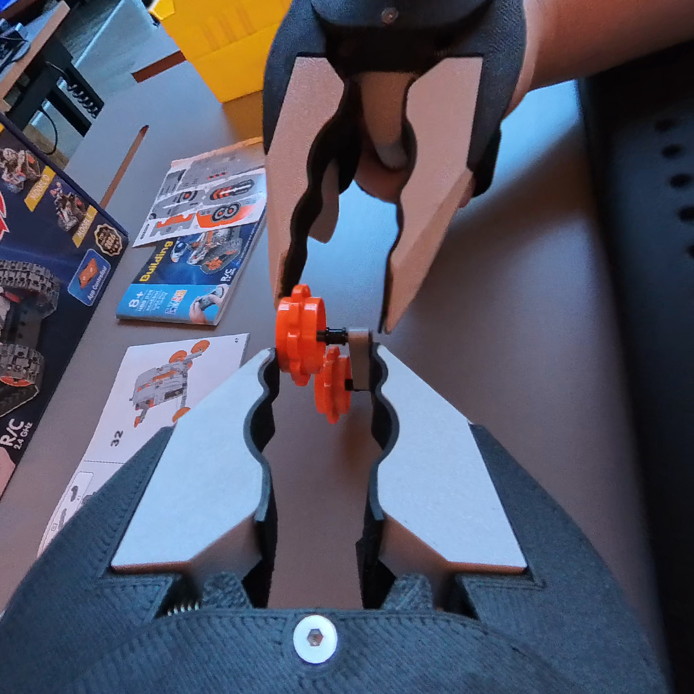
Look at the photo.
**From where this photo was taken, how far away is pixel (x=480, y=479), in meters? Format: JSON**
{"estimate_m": 0.078}

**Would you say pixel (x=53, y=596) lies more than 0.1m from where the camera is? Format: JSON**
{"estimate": false}

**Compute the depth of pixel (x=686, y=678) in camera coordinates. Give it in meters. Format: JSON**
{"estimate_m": 0.111}

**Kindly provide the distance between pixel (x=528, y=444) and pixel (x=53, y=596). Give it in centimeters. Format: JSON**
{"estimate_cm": 17.7}

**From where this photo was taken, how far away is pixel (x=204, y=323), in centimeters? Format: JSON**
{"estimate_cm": 28.8}

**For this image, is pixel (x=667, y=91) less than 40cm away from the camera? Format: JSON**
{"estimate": true}

